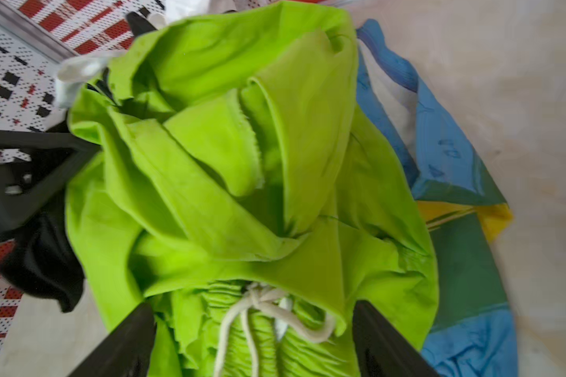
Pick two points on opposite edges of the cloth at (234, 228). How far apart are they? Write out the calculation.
Actual span ≈ 23.8 cm
Edge pixels: (89, 281), (401, 168)
Apparent span = √((401 − 89)² + (281 − 168)²) = 332 px
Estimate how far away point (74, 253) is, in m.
0.240
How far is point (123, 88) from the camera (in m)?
0.192
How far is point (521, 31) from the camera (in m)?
0.218
